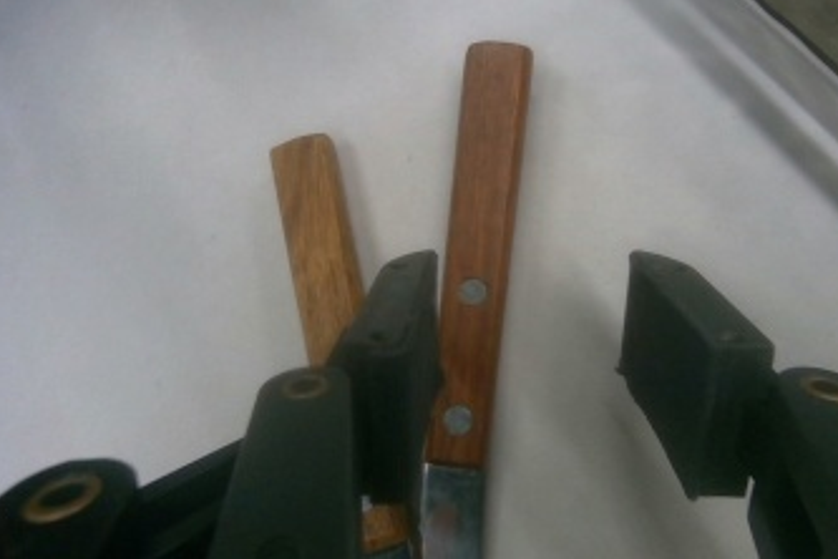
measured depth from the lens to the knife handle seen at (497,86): 0.130 m
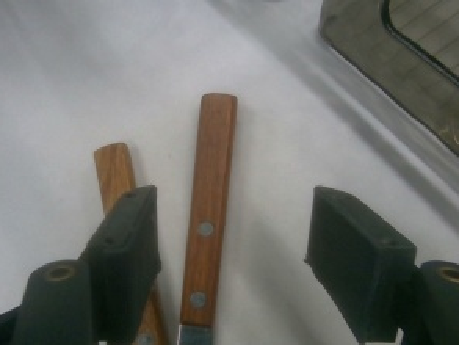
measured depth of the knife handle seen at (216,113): 0.149 m
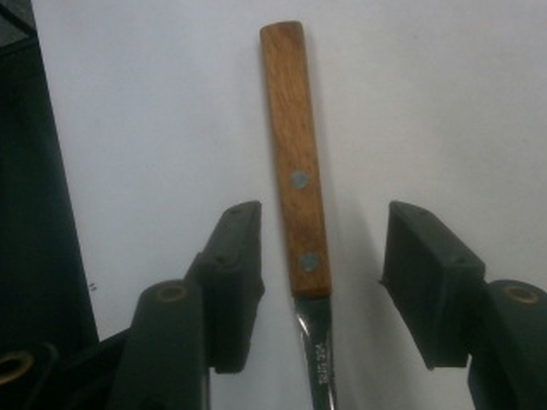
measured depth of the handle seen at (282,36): 0.135 m
